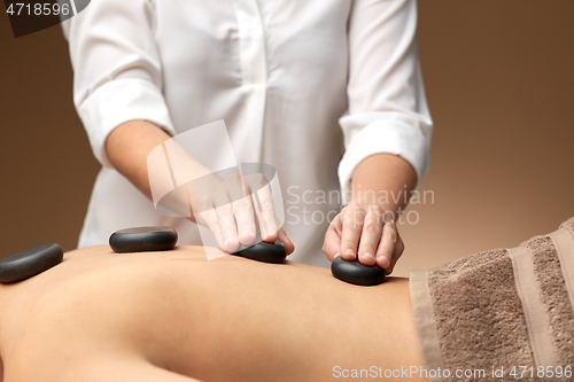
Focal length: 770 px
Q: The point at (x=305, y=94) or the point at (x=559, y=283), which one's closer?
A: The point at (x=559, y=283) sits closer.
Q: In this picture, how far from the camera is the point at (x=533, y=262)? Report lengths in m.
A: Approximately 0.789 m.
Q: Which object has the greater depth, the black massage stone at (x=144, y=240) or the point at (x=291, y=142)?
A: the point at (x=291, y=142)
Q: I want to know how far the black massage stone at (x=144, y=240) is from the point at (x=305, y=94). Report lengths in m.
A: Roughly 0.434 m in a straight line.
